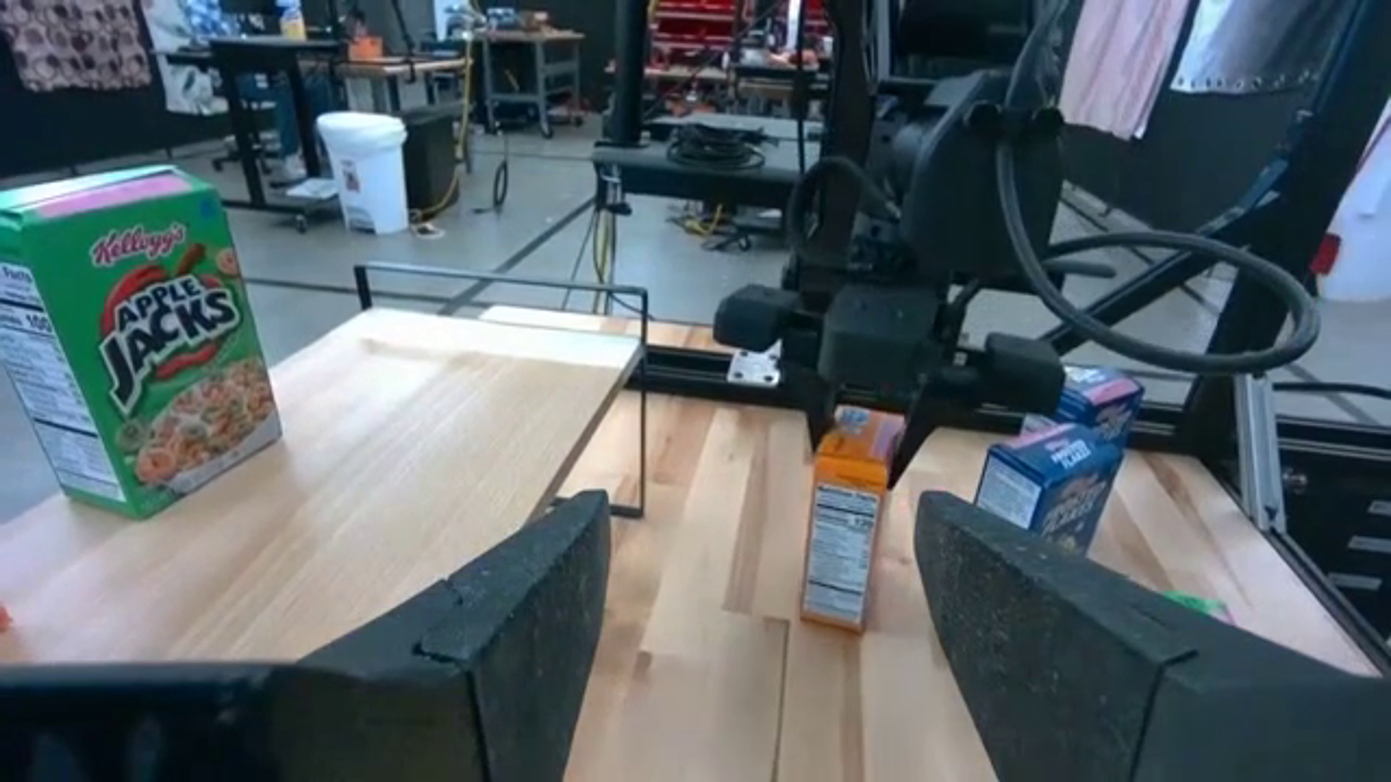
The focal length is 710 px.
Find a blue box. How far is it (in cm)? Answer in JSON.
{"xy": [1050, 470], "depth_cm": 39.4}
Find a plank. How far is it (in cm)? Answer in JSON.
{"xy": [437, 426], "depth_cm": 35.6}
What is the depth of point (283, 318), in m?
2.864
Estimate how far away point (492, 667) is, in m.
0.062
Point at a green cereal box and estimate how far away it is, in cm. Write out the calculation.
Position in the image: (133, 359)
Edge pixels: (83, 177), (170, 502)
Apparent size = sqrt((170 - 83)**2 + (502 - 177)**2) = 336 px
Real size ~ 12.8 cm
Depth = focal length * real size / apparent size = 710 * 12.8 / 336 = 27.0 cm
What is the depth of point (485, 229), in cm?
401.0
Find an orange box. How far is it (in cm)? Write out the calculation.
Position in the image: (857, 446)
Edge pixels: (824, 622), (866, 409)
Apparent size = sqrt((866 - 824)**2 + (622 - 409)**2) = 217 px
Real size ~ 13.6 cm
Depth = focal length * real size / apparent size = 710 * 13.6 / 217 = 44.5 cm
